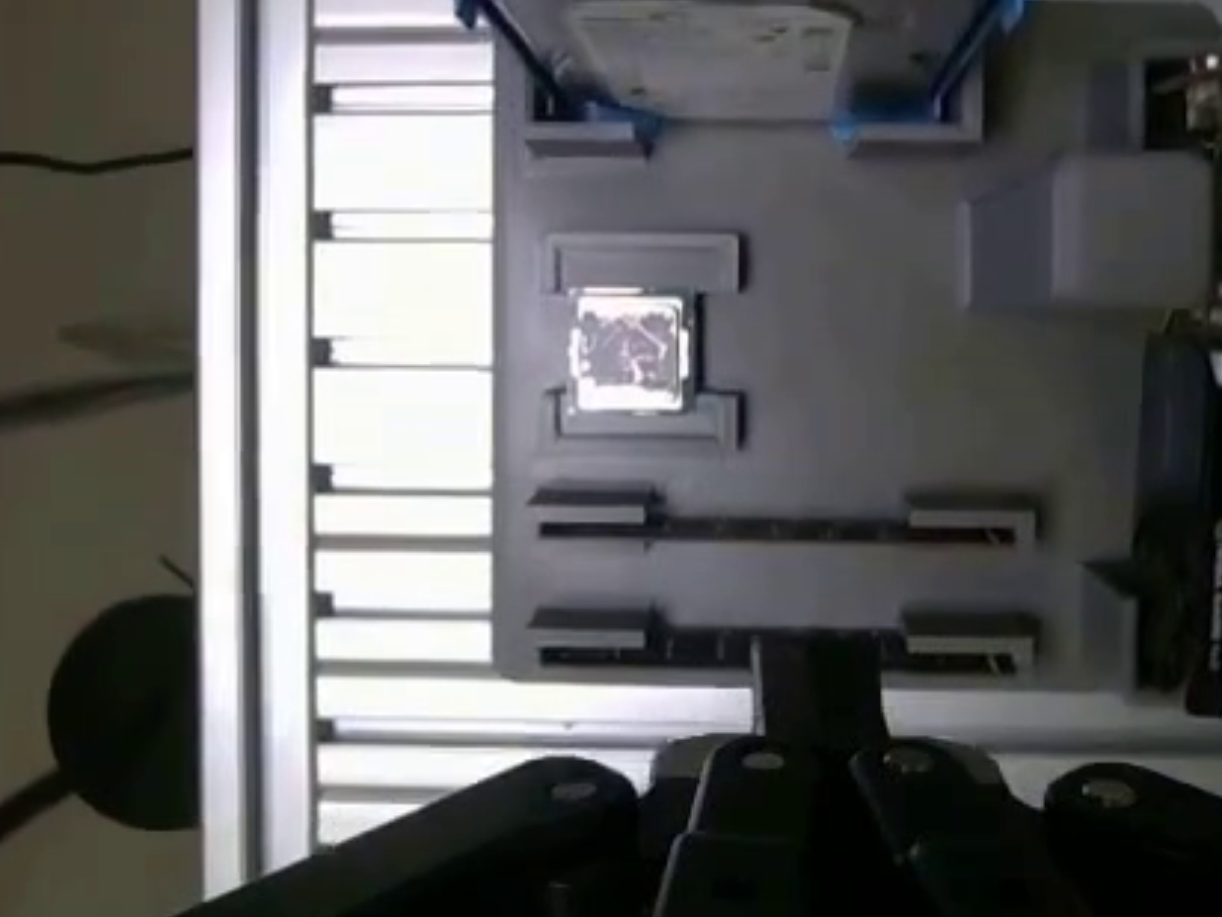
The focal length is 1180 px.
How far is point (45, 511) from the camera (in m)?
1.195
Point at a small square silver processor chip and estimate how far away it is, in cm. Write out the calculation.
Position in the image: (627, 336)
Edges: (570, 351), (689, 351)
Apparent span = 689 - 570 = 119 px
Actual span ≈ 3.4 cm
Distance = focal length × actual span / apparent span = 1180 × 3.4 / 119 = 33.7 cm
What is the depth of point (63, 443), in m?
1.193
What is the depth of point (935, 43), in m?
0.258
